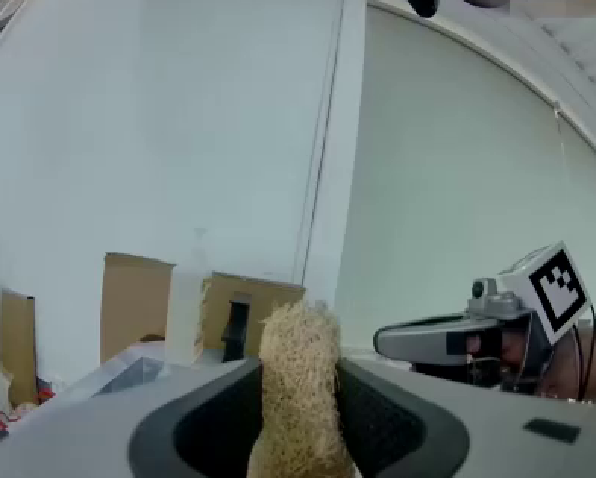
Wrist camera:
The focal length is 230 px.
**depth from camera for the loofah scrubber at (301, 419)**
9 centimetres

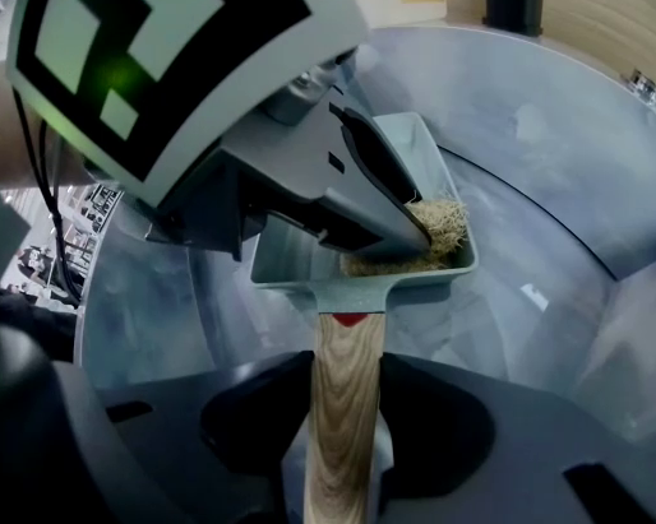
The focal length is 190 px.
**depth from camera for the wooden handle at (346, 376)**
9 centimetres

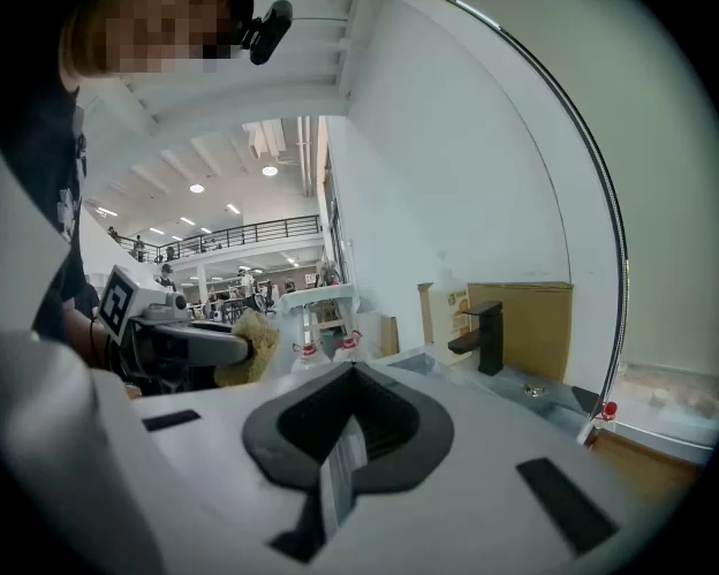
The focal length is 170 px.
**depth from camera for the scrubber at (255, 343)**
14 centimetres

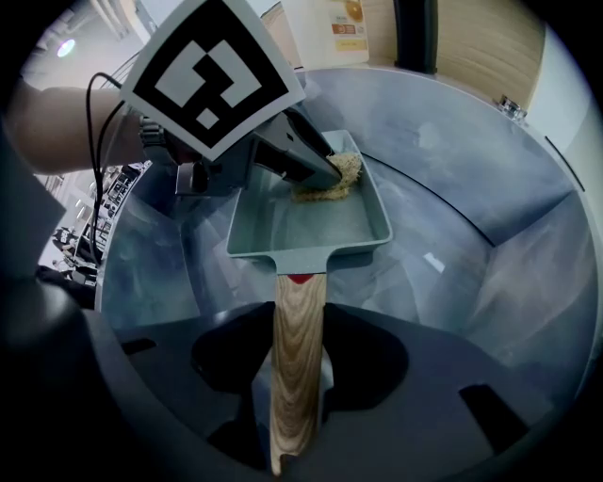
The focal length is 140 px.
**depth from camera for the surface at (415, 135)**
12 centimetres

